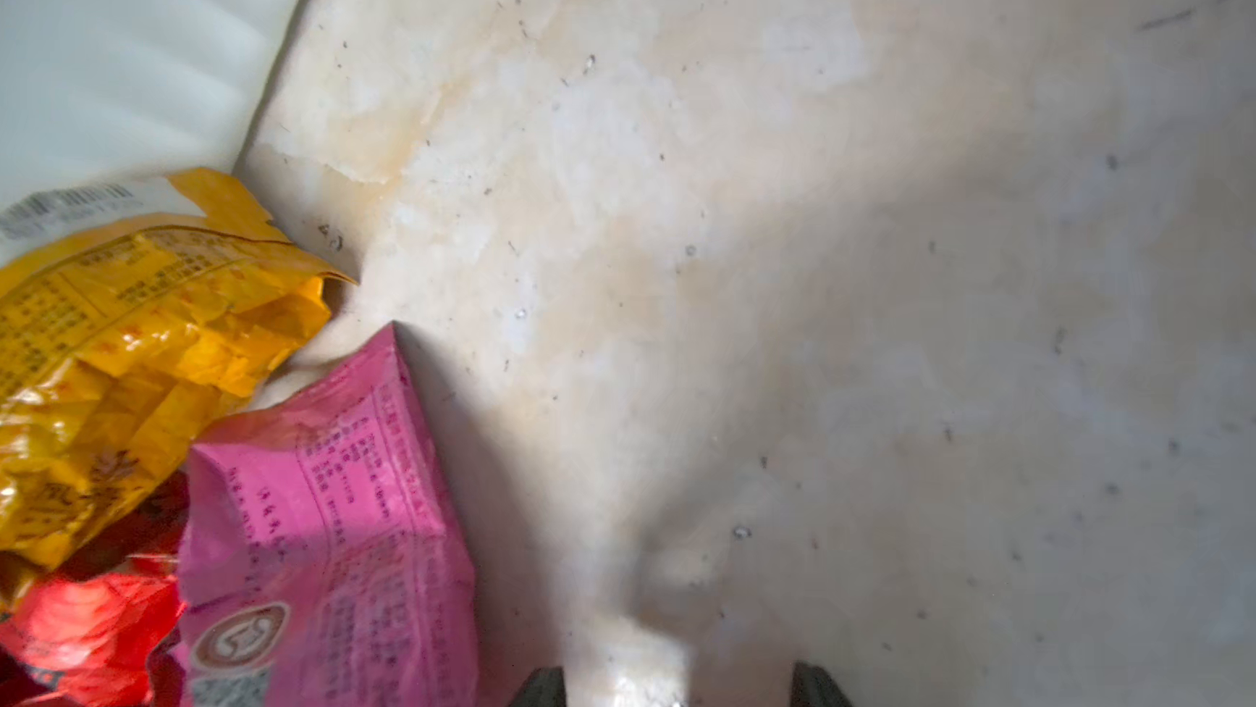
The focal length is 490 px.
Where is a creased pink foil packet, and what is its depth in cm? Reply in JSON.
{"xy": [325, 653], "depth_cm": 9.8}
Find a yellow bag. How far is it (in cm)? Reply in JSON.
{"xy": [132, 296], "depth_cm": 10.7}
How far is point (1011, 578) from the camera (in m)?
0.087
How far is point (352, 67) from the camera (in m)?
0.134
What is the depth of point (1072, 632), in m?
0.084
